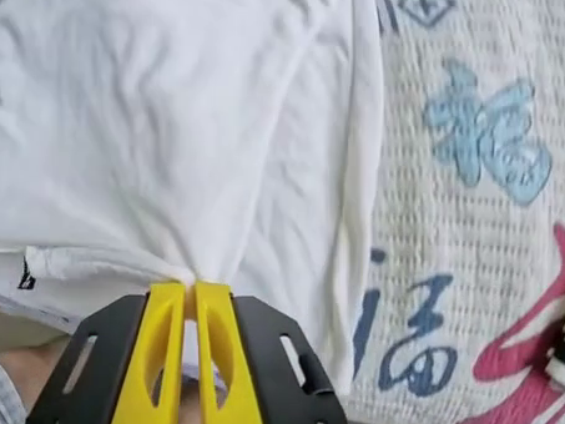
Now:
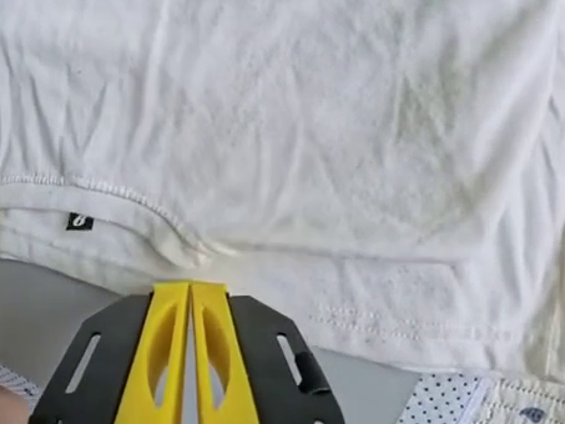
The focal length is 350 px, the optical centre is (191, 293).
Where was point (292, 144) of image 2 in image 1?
[132, 103]
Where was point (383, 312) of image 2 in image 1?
[193, 182]
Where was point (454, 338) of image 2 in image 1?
[247, 189]
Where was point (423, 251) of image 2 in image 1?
[206, 137]
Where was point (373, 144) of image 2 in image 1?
[168, 87]
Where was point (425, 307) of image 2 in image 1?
[218, 172]
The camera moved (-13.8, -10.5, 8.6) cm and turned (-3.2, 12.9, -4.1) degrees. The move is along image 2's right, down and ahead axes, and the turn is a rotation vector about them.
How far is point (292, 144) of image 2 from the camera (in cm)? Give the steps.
In image 1: (132, 103)
Lens distortion: too large to triangulate
Estimated depth ≈ 14.8 cm
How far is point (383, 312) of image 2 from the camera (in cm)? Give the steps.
In image 1: (193, 182)
Lens distortion: too large to triangulate
Estimated depth ≈ 15.2 cm
